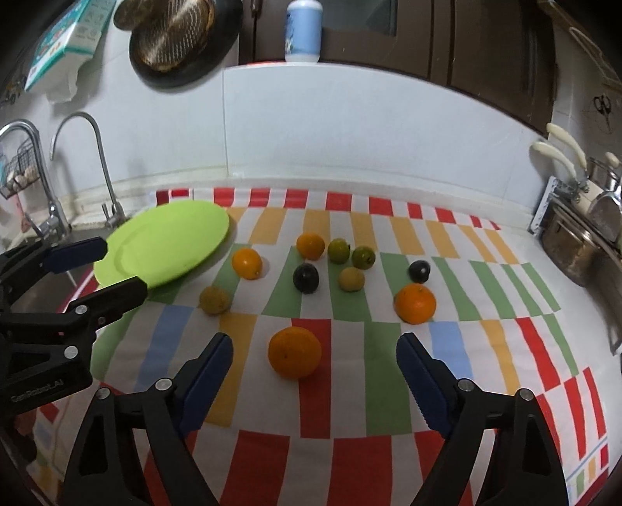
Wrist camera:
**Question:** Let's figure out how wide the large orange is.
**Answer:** 41 mm

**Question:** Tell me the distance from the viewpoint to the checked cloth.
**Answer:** 134 mm

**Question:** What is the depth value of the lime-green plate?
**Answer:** 301 mm

